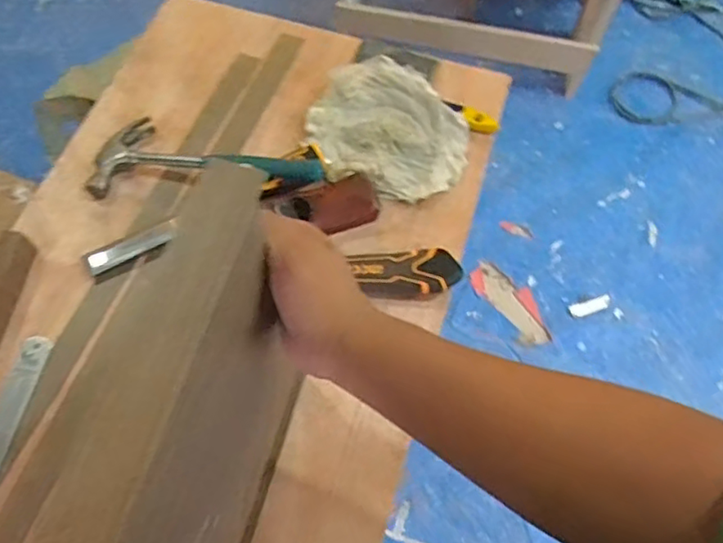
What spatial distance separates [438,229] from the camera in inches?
26.00

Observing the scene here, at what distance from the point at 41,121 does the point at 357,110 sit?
0.510m

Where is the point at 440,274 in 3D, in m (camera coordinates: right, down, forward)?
(0.078, 0.003, 0.616)

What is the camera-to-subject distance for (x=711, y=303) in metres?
1.474

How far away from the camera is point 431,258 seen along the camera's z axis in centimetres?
61.9

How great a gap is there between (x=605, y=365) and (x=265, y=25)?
1054 mm

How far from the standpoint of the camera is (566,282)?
1.498 m

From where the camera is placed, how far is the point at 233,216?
0.295m

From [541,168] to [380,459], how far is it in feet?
4.134

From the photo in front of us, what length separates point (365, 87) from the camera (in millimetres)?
716

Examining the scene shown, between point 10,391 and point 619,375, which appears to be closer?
point 10,391

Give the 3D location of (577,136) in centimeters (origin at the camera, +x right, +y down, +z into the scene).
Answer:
(60.3, -37.7, 173.2)

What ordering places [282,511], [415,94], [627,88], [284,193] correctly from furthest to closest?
[627,88]
[415,94]
[284,193]
[282,511]

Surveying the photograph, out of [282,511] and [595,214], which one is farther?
[595,214]

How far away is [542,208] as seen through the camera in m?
1.573

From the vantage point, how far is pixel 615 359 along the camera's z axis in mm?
1409

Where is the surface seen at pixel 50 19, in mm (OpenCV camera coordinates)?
(-946, -767, 1887)

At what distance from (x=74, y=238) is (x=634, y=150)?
59.50 inches

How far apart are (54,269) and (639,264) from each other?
4.406ft

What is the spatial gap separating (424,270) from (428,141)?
170mm

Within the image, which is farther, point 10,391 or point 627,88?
point 627,88

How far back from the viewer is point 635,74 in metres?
1.824

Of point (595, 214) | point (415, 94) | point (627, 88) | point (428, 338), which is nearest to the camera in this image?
point (428, 338)
